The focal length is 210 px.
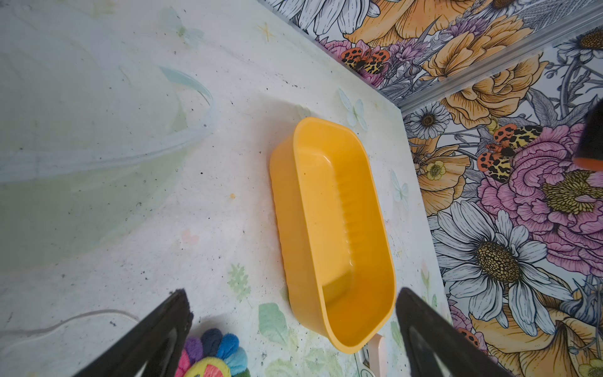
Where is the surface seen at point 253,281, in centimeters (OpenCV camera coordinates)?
(-4.5, 10.2, 23.2)

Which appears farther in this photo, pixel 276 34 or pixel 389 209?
pixel 389 209

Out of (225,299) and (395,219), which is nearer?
(225,299)

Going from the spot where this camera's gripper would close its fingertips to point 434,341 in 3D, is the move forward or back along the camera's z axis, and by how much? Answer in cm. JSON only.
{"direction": "back", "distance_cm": 2.2}

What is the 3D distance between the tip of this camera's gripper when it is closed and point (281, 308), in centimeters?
17.6

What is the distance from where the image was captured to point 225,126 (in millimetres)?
255

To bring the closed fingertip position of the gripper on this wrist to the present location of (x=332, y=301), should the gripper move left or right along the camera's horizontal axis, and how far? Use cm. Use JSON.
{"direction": "right", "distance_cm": 5.4}

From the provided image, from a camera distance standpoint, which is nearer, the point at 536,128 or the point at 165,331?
the point at 165,331

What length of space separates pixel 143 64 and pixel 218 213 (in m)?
0.16

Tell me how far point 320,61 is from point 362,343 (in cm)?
45.7

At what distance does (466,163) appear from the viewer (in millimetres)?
670

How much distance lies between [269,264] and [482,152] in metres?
0.74

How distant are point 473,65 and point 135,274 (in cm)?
90.9

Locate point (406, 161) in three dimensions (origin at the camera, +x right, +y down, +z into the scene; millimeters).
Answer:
(348, -63, 660)

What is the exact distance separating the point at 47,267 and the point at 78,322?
0.04 metres

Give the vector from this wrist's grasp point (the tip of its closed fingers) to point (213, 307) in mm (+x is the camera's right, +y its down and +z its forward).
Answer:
(-76, 59, 104)

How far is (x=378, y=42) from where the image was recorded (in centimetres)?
51.5

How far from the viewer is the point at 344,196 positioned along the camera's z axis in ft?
1.20

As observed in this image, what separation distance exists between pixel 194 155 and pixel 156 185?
1.82 inches

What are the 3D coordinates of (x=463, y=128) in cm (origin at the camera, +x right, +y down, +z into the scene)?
(54.6, -16.3, 68.3)

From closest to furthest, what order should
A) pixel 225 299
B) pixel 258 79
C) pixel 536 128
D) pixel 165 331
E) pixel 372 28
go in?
1. pixel 165 331
2. pixel 225 299
3. pixel 258 79
4. pixel 372 28
5. pixel 536 128

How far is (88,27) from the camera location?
18.6 cm

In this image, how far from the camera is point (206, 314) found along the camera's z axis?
19.4cm

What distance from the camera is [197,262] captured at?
19.9cm

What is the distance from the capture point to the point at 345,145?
1.108 ft

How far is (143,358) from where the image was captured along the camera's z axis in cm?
6.7

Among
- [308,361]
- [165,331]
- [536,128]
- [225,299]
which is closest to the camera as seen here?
[165,331]
